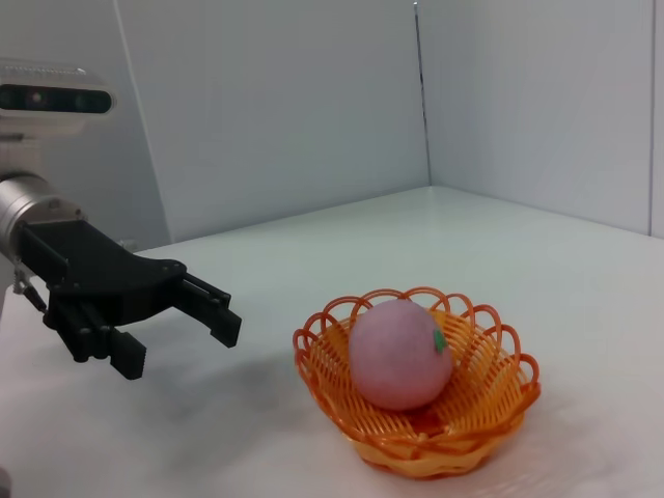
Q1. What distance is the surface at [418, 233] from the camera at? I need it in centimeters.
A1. 73.3 cm

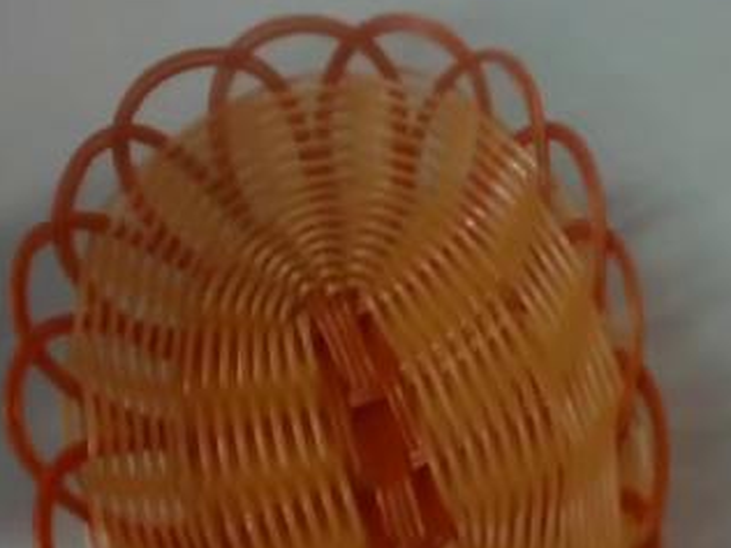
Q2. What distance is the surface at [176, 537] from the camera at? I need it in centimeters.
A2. 28.5 cm

